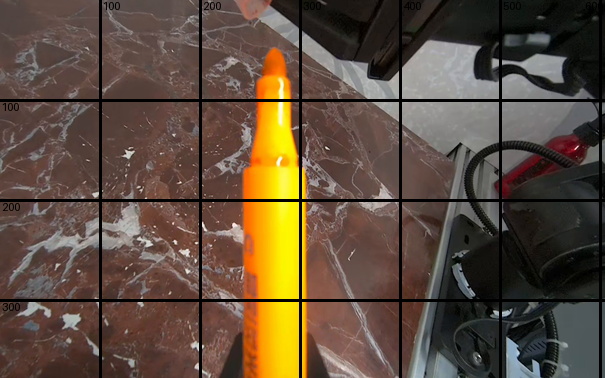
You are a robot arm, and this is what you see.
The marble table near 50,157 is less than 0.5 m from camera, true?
yes
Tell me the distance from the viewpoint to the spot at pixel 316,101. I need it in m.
0.456
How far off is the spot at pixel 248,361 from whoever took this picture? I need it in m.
0.061
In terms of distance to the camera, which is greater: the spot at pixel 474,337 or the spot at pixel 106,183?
spot at pixel 474,337
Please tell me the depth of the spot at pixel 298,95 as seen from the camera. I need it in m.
0.446
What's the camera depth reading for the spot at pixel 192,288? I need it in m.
0.212
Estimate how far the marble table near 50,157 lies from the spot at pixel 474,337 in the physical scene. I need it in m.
0.415
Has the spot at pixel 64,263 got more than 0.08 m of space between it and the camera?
yes
